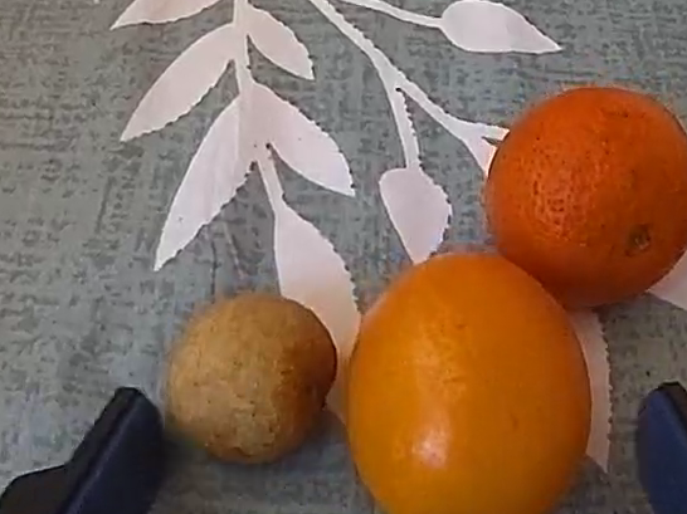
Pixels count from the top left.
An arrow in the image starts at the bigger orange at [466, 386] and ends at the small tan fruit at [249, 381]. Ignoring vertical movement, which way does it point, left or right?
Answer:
Left.
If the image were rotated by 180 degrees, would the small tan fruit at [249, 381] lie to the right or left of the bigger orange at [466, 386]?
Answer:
Right.
